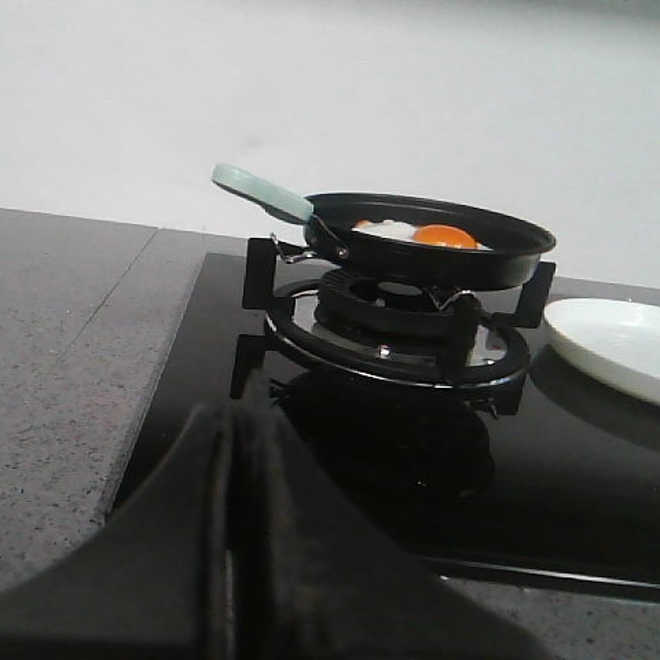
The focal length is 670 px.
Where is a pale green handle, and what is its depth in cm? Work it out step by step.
Position in the image: (260, 193)
Endpoints: (213, 172), (310, 216)
Size in the image = √((310 - 213)² + (216 - 172)²) = 107 px
Physical size ≈ 6.1 cm
Distance from the camera = focal length · physical size / size in the image = 670 · 6.1 / 107 = 38.2 cm
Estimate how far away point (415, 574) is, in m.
0.07
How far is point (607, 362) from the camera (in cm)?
41.3
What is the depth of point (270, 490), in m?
0.09
